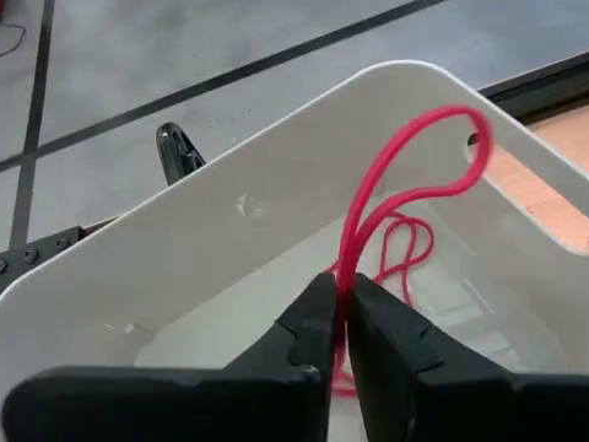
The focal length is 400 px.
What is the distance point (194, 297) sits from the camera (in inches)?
8.09

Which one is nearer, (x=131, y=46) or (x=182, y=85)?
(x=182, y=85)

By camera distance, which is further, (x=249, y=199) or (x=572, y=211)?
(x=572, y=211)

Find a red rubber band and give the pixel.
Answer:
(389, 198)

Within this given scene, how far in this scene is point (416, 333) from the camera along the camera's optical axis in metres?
0.07

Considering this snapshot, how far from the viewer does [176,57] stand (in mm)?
1724

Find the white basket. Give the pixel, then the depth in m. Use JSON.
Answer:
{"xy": [206, 233], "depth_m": 0.179}

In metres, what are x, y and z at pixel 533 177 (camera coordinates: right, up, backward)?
(0.128, 0.023, -0.211)

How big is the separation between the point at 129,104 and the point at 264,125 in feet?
2.08

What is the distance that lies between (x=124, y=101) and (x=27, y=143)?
0.45 m

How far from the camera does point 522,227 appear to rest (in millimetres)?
156

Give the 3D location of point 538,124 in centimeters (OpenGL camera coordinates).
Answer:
(14.0, 5.6, -22.8)

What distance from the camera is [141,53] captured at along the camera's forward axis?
1803 millimetres

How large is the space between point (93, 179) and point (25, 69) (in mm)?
1006

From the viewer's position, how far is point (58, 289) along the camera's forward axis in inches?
6.19

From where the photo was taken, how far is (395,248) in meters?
0.20

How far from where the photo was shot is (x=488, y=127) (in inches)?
5.64

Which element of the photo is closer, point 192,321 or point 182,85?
point 192,321

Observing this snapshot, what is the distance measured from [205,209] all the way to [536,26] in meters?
1.63
